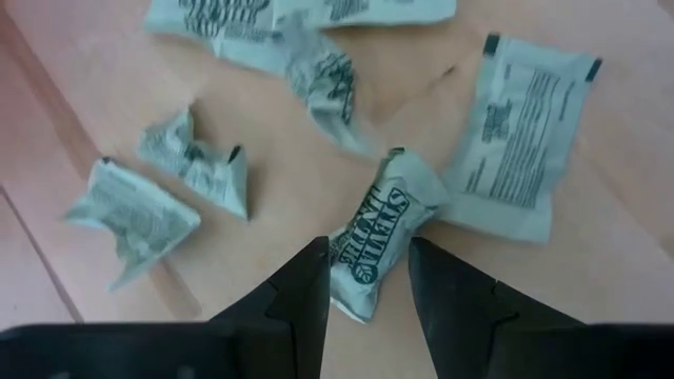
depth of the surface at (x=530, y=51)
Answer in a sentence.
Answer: The distance between the lens and the surface at (x=530, y=51) is 10.2 cm.
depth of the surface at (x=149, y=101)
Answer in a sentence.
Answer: The distance between the lens and the surface at (x=149, y=101) is 12.6 cm.
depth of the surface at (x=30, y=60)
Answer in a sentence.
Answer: The distance between the lens and the surface at (x=30, y=60) is 13.5 cm.
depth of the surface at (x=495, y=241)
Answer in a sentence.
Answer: The distance between the lens and the surface at (x=495, y=241) is 10.4 cm.
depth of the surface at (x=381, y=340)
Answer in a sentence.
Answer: The distance between the lens and the surface at (x=381, y=340) is 10.8 cm.
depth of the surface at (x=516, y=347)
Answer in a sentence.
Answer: The distance between the lens and the surface at (x=516, y=347) is 5.2 cm.
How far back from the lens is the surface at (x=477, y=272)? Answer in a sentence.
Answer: The surface at (x=477, y=272) has a depth from the camera of 7.9 cm.
